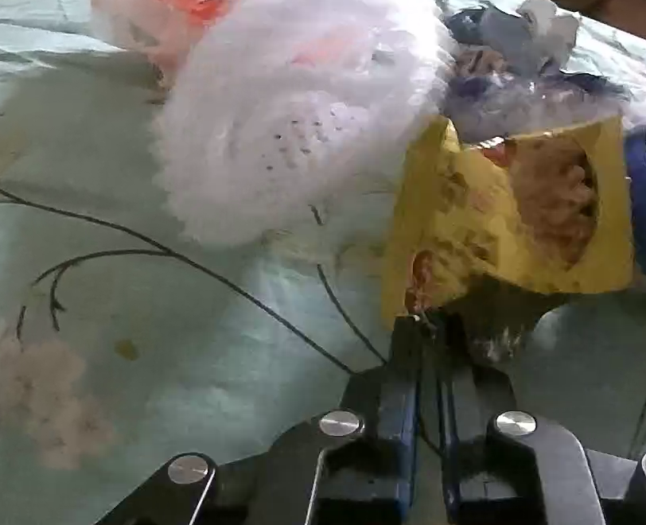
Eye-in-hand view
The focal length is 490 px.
### the point at 394,448 or the point at 196,6 nearer to camera
the point at 394,448

### Between the point at 196,6 and the point at 66,318, what's the distance? Give it in inches.
4.4 inches

### Need to know the nearer one: the point at 122,88 or the point at 465,267.
the point at 465,267

### Estimate the distance that separates the point at 394,448 and the point at 317,60. Give it in inches.
3.5 inches

### Distance of the point at 66,318 from camera < 3 inches?
no

